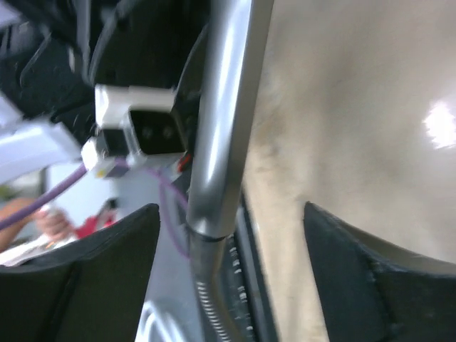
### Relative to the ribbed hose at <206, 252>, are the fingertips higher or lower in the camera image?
Higher

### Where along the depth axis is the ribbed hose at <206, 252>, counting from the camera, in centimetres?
15.2 centimeters

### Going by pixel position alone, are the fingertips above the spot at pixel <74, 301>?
Yes

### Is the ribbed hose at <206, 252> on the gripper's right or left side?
Left

